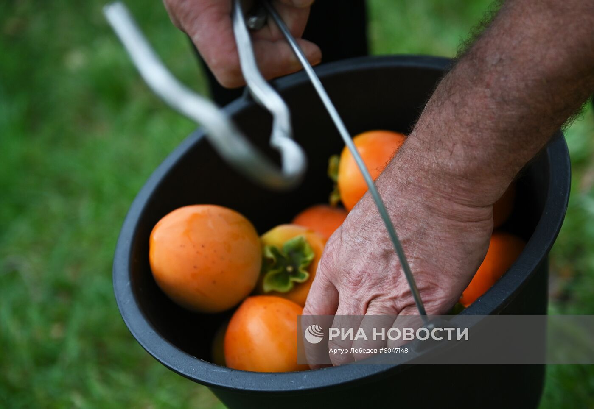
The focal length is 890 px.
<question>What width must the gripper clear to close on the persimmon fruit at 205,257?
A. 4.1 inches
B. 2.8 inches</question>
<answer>B.</answer>
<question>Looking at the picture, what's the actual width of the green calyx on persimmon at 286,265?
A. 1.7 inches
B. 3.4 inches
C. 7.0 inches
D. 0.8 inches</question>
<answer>A.</answer>
